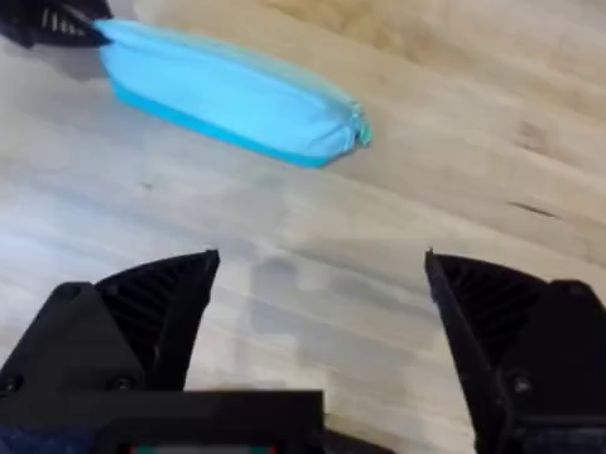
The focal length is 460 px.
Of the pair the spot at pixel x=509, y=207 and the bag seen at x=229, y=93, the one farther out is the spot at pixel x=509, y=207.
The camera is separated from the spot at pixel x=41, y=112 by 449 millimetres.
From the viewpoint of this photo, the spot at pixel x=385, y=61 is 466 millimetres away.
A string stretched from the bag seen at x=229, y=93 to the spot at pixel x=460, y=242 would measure 267 millimetres.
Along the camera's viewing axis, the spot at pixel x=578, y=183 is 471 millimetres out.
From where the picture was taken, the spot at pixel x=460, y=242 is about 464 millimetres away.
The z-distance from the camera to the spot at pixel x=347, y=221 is 460 millimetres.
